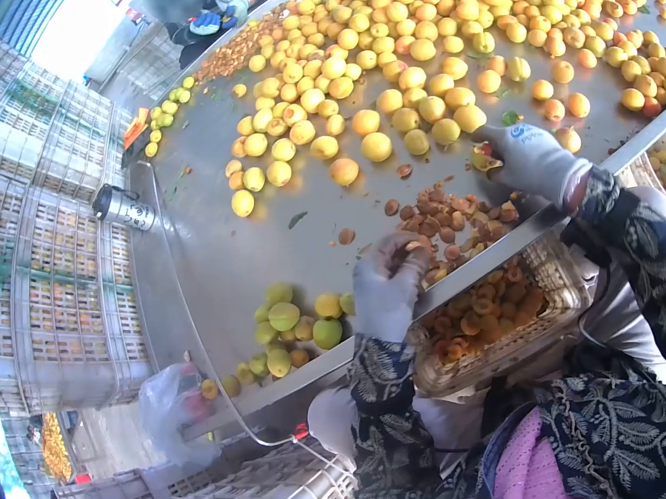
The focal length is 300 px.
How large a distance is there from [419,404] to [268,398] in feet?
0.779

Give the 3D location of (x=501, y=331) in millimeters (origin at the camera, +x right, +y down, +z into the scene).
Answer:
(384, 193, 605)

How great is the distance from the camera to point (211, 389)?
526 millimetres

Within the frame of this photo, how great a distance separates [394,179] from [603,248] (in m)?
0.323

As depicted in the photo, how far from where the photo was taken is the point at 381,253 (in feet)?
1.017

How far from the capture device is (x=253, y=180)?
21.68 inches

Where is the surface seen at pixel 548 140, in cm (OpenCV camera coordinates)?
(23.7, -12.8, 26.2)

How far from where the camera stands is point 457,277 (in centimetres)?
34.9

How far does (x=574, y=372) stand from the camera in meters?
0.285

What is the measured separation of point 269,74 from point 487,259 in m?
0.711

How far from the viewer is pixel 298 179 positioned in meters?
0.562

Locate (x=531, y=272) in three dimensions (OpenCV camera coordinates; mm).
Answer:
(507, 61, 657)

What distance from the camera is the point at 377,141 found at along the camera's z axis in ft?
1.478

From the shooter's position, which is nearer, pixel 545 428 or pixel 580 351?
pixel 545 428

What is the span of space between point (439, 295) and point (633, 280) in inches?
9.49

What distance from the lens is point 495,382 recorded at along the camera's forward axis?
463 millimetres

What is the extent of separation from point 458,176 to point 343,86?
0.918 ft

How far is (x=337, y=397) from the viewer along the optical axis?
14.41 inches

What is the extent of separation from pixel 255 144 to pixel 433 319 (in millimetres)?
550
